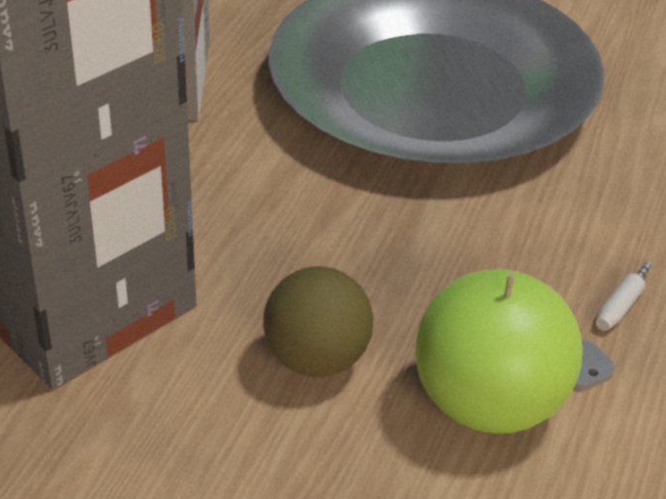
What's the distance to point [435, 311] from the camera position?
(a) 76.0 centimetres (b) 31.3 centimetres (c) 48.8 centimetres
c
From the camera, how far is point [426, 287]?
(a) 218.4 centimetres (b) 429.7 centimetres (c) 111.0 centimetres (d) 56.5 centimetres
d
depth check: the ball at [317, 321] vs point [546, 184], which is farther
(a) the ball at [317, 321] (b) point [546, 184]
b
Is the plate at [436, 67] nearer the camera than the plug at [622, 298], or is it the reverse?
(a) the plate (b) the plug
b
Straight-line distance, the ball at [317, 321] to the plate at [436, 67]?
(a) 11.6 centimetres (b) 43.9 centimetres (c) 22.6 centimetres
c
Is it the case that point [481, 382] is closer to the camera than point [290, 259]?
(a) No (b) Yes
b
